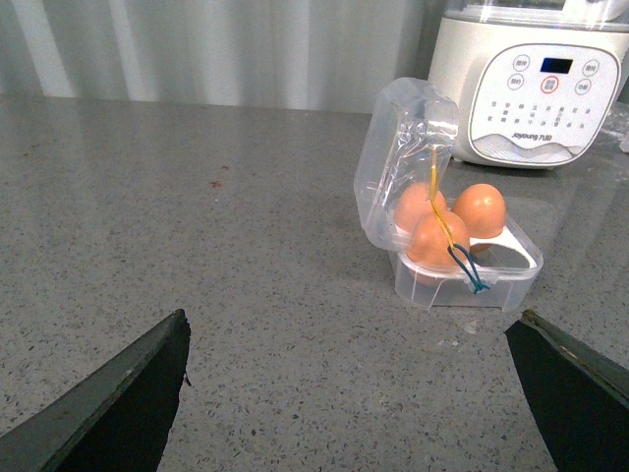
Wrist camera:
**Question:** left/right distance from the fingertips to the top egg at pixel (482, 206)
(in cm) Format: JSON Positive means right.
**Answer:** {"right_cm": 12}

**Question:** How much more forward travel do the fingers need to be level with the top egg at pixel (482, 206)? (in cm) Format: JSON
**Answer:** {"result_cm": 19}

